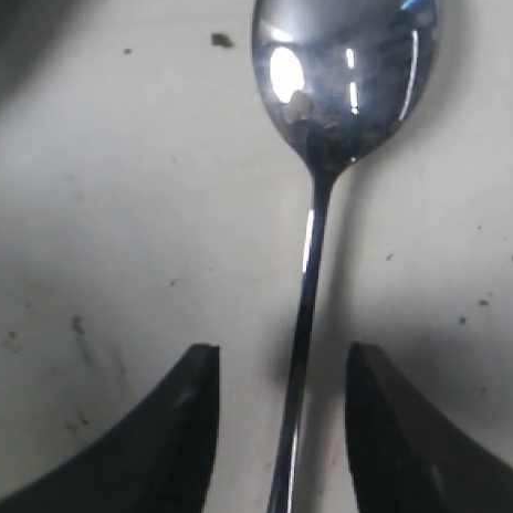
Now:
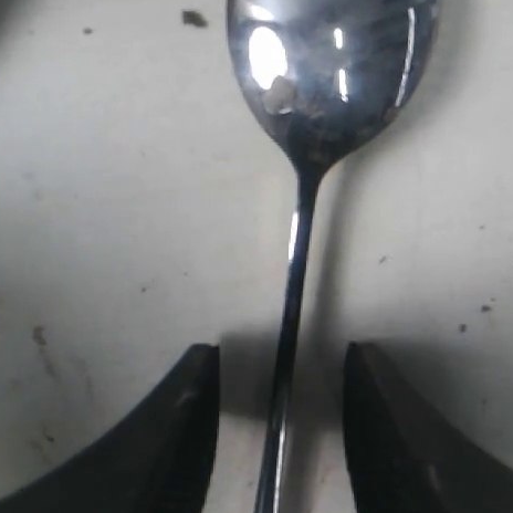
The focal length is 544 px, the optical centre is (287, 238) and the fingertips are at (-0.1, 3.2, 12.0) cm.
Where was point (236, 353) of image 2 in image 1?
[256, 340]
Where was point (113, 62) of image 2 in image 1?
[149, 78]
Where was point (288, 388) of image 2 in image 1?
[303, 372]
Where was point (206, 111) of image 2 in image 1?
[231, 121]
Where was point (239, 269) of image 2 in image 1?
[259, 264]
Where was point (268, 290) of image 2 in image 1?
[284, 283]
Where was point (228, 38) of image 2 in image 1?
[252, 57]
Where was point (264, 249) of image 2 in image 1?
[281, 246]
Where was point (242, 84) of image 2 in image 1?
[264, 98]
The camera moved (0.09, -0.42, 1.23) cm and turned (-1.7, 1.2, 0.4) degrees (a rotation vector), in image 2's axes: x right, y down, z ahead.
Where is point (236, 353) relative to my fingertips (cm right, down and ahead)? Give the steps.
In image 1: (256, 340)
Lens distortion: small
Without the rotation = (256, 340) rotated by (1.7, -1.2, -0.4) degrees = (245, 324)
Parallax in y = 324 − 353 = -29 px
Pixels from centre = 324 − 238 = 86 px
Depth = (focal length × move down − pixels from centre × move ahead) / parallax = (544 × (-0.42) − 86 × 1.23) / (-29) = (-228.48 − 105.78) / (-29) = -334.26 / (-29) = 11.5 cm
Right of the camera = (x − centre x) × depth / focal length = (236 − 287) × 11.5 / 544 = -1.1 cm
Down from the camera = (y − centre y) × depth / focal length = (353 − 238) × 11.5 / 544 = 2.4 cm
Offset = (right, down, depth) − fingertips = (-1.1, 2.4, 11.5) − (-0.1, 3.2, 12.0) = (-1.0, -0.8, -0.5) cm
Between the fingers? yes
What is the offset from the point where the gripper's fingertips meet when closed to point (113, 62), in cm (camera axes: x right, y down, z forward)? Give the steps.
In image 1: (149, 78)
Lens distortion: small
Without the rotation = (149, 78) rotated by (1.7, -1.2, -0.4) degrees = (134, 60)
Parallax in x = 134 − 113 = 21 px
Pixels from centre = 134 − 287 = -153 px
Depth = (focal length × move right − pixels from centre × move ahead) / parallax = (544 × 0.09 − (-153) × 1.23) / 21 = (48.96 − (-188.19)) / 21 = 237.15 / 21 = 11.3 cm
Right of the camera = (x − centre x) × depth / focal length = (113 − 287) × 11.3 / 544 = -3.6 cm
Down from the camera = (y − centre y) × depth / focal length = (62 − 238) × 11.3 / 544 = -3.7 cm
Offset = (right, down, depth) − fingertips = (-3.6, -3.7, 11.3) − (-0.1, 3.2, 12.0) = (-3.5, -6.9, -0.7) cm
Between the fingers? no
